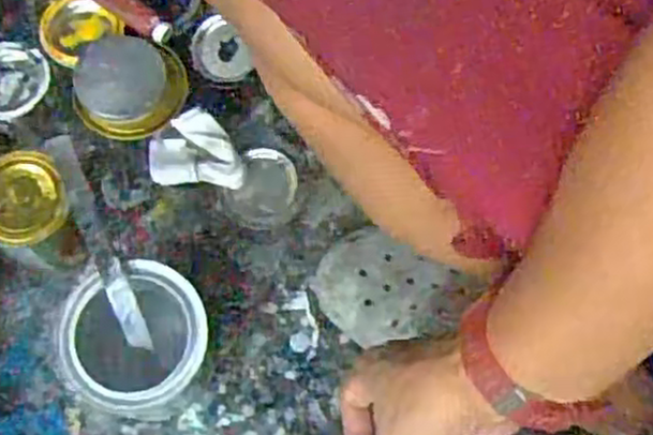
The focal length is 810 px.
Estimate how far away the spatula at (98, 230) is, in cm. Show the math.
Edges: (54, 137), (146, 350)
Actual span ~ 16.1 cm
Apparent span = sqrt((146 - 54)**2 + (350 - 137)**2) = 232 px
Depth = focal length * actual span / apparent span = 810 * 16.1 / 232 = 56.2 cm
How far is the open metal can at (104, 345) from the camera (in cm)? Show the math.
Edges: (131, 259), (131, 416)
Actual span ~ 12.3 cm
Apparent span = 416 - 259 = 157 px
Depth = focal length * actual span / apparent span = 810 * 12.3 / 157 = 63.5 cm
